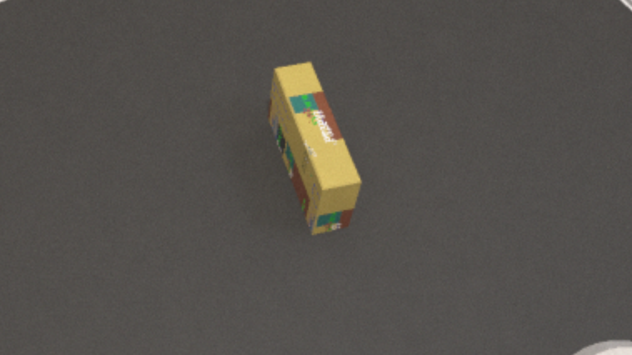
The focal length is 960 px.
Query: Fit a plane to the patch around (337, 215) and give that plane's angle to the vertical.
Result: 0 degrees
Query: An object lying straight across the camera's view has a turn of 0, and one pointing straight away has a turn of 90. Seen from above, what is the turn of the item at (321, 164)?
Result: 72 degrees
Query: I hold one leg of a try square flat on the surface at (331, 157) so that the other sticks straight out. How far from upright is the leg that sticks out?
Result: 0 degrees
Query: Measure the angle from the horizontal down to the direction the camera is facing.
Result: 54 degrees
